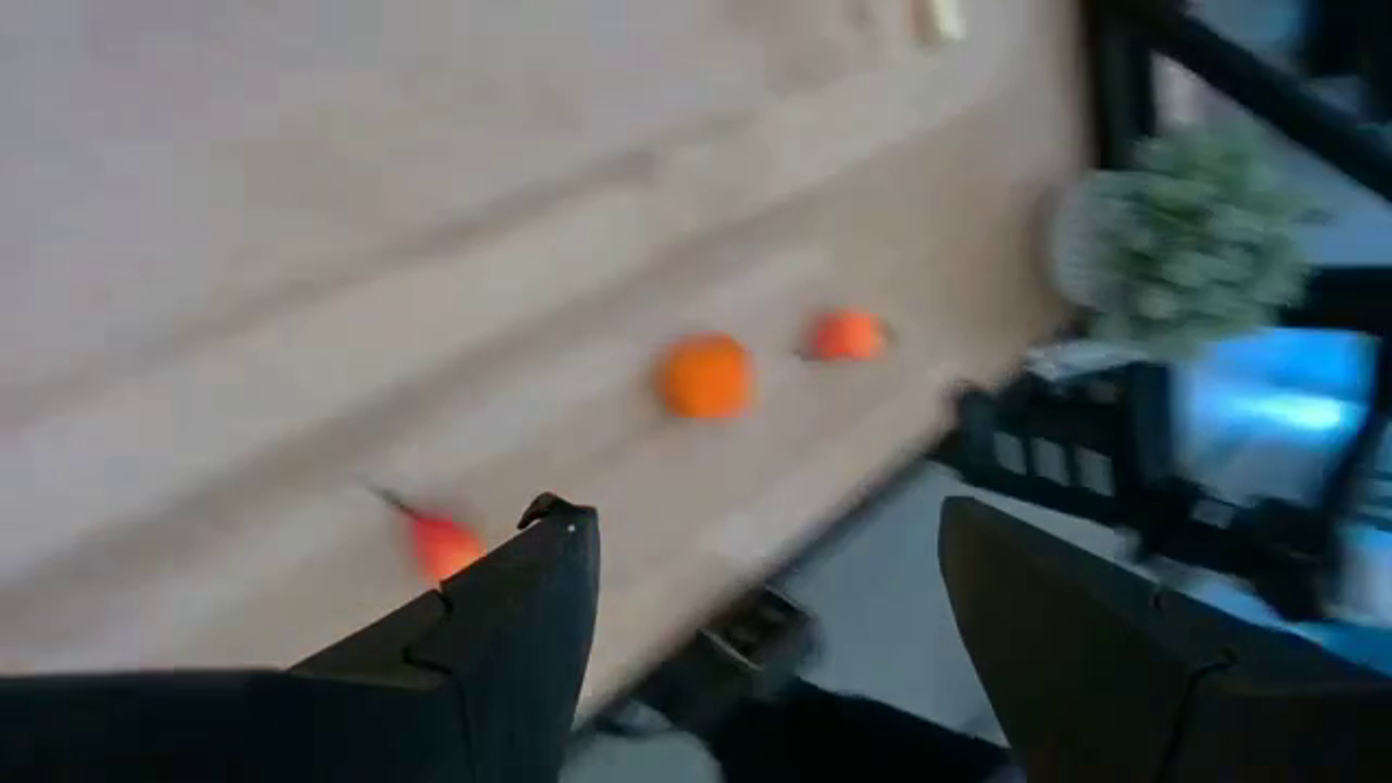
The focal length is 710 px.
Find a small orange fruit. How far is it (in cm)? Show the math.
Position in the image: (707, 362)
Opposite edges: (657, 376), (753, 376)
Size in pixels = 753 - 657 = 96 px
True size ≈ 4.5 cm
Distance from the camera = focal length * true size / size in pixels = 710 * 4.5 / 96 = 33.3 cm
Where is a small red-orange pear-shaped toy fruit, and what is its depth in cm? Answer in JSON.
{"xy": [849, 329], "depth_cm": 38.1}
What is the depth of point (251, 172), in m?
0.233
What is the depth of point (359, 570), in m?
0.272
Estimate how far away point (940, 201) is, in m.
0.434
